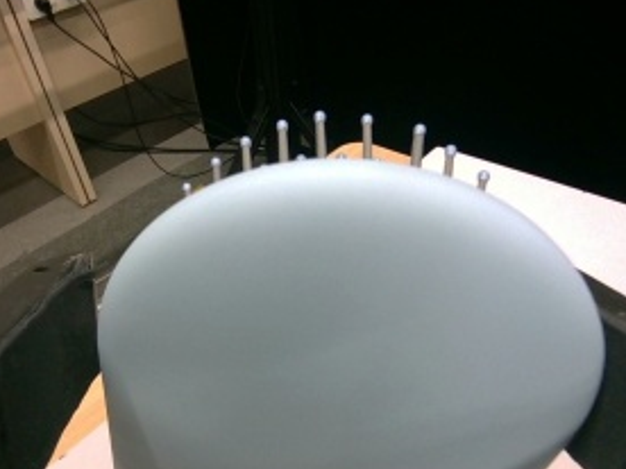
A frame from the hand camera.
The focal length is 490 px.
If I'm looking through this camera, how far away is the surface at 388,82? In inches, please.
45.7 inches
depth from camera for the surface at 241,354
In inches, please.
2.8 inches
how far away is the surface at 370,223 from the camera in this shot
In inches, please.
2.7 inches
